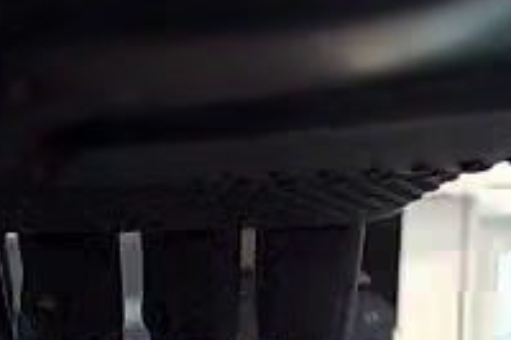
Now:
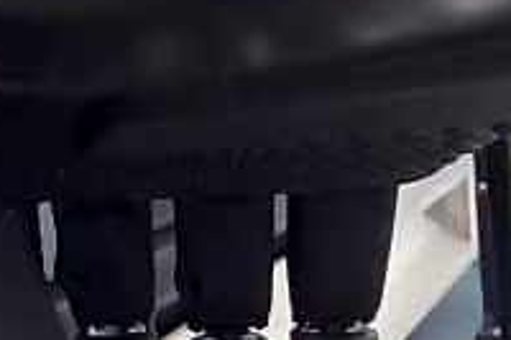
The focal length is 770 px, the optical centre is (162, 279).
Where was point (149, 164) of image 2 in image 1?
on the gripper
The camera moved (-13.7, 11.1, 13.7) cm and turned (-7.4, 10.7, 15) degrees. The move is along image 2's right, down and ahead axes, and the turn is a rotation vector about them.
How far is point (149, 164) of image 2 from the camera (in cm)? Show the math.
In image 1: it moves with the camera, so can't triangulate
Depth ≈ 7.1 cm
